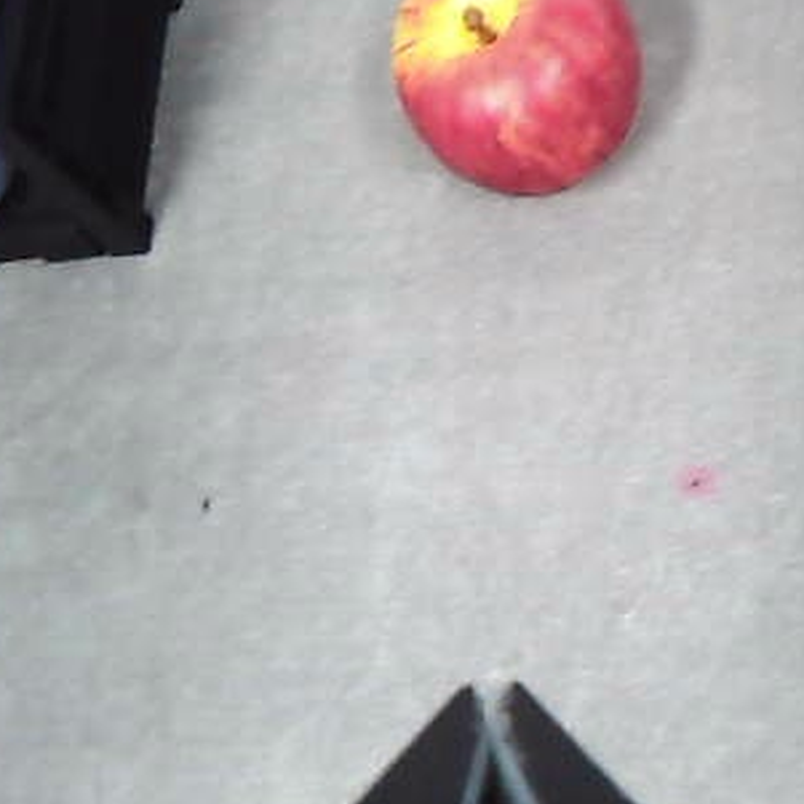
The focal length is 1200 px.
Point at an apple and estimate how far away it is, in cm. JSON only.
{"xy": [514, 33], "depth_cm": 34.2}
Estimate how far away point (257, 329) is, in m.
0.41
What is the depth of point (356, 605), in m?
0.37
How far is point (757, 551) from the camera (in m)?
0.34
